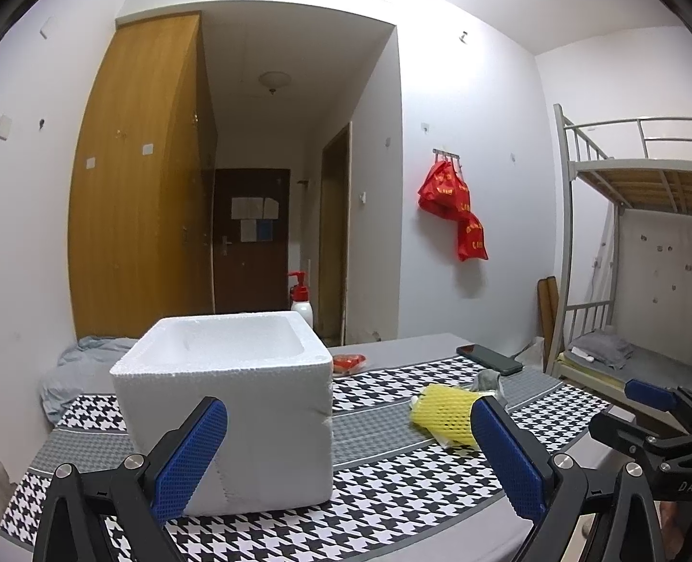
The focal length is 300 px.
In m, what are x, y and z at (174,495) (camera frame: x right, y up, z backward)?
(-0.052, -0.062, -0.059)

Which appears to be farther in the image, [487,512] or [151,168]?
[151,168]

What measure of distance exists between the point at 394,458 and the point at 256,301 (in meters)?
3.840

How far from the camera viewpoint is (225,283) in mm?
3747

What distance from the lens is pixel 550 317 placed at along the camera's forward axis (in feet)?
6.616

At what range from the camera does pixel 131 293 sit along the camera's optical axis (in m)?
1.220

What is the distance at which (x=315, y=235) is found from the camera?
10.599 ft

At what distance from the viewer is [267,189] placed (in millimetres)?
3801

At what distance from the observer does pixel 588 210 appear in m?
1.757

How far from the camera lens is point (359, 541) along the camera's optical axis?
0.183 meters

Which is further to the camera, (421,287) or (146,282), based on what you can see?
(421,287)

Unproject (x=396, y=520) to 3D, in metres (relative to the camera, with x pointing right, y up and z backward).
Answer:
(0.048, -0.223, -0.208)

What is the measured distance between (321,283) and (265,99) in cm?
210.3

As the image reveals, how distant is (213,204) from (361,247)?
2.531 meters

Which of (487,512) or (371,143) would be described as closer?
(487,512)

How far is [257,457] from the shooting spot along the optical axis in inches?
7.99

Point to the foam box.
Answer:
(230, 410)

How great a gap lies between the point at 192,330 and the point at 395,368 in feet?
1.341
